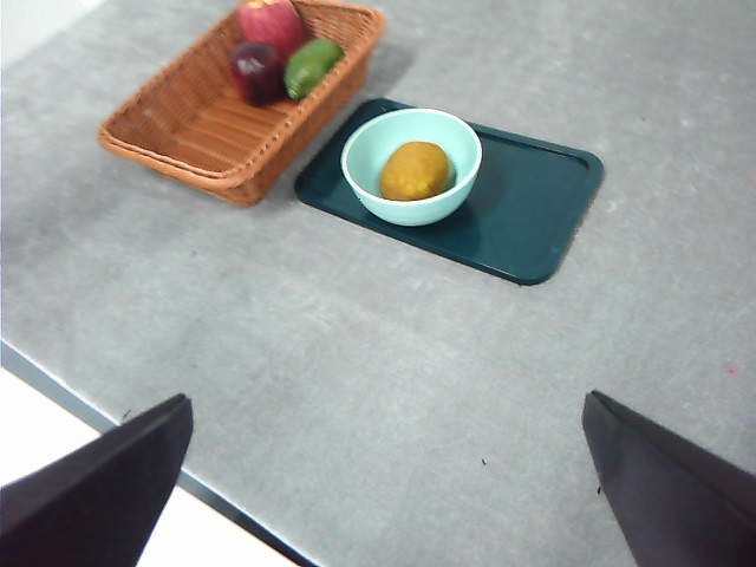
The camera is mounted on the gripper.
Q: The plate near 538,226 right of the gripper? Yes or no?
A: Yes
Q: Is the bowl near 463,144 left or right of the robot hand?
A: Looks like right.
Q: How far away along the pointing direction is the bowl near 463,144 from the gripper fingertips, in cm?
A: 38 cm or so.
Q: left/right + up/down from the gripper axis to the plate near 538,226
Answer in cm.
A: It's 13 cm right and 5 cm down in the gripper's frame.
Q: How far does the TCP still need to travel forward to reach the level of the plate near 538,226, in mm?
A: Roughly 350 mm.
